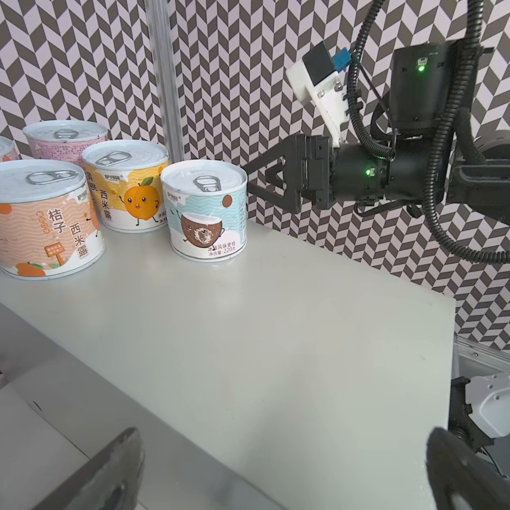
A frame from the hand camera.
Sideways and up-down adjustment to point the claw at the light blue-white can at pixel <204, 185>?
6.1 centimeters left; 4.6 centimeters up
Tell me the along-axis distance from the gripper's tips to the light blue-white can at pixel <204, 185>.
19.0 centimeters
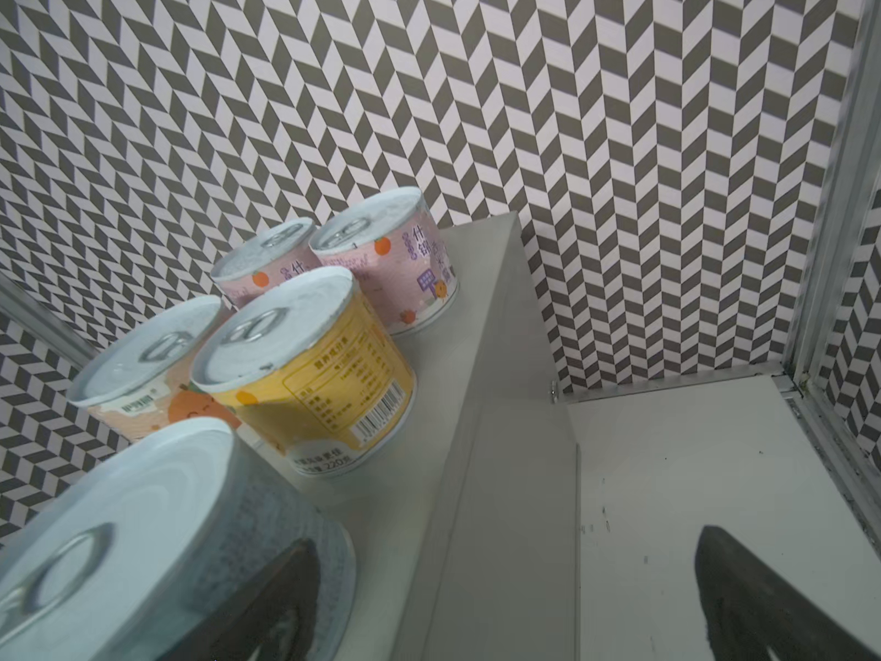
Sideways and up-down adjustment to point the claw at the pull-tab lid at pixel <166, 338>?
16.7 centimeters left; 0.8 centimeters up
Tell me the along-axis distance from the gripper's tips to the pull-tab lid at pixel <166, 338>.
11.1 centimeters
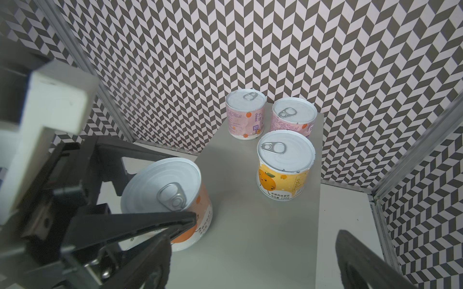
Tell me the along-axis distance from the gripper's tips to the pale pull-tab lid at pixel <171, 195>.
6.3 centimeters
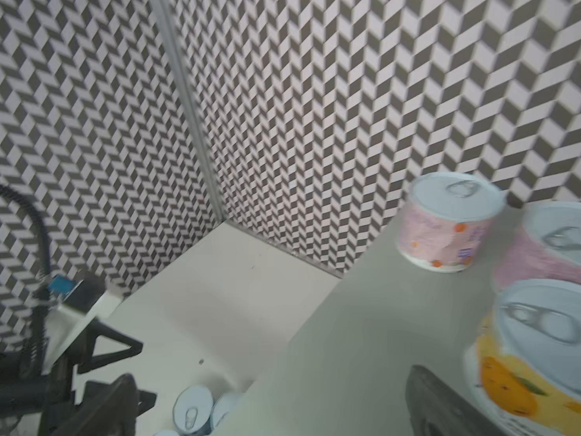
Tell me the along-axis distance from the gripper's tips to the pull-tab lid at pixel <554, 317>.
5.4 centimeters
